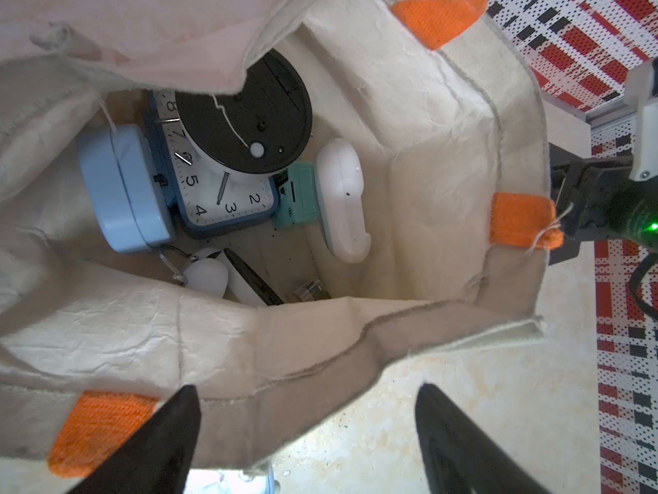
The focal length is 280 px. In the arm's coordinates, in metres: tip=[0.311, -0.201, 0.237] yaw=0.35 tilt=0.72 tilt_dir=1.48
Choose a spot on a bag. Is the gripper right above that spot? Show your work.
Bag: at (43, 316)
Where the gripper would land: (274, 367)
Offset right in the image: about -0.120 m
Offset up in the image: about 0.024 m
Image right, in the arm's axes = (cos(yaw), sin(yaw)) = (cos(0.35), sin(0.35)) = (0.939, 0.343)
Image up, in the arm's axes = (-sin(yaw), cos(yaw)) = (-0.343, 0.939)
Move = offset right * image right + offset up * image up = -0.120 * (0.939, 0.343) + 0.024 * (-0.343, 0.939) = (-0.121, -0.019) m
New position = tip + move = (0.311, -0.201) + (-0.121, -0.019) = (0.190, -0.220) m
Distance to move = sqrt((-0.121)^2 + (-0.019)^2) = 0.122 m
Lined up (within 0.02 m)? 0.122 >= 0.02, so no
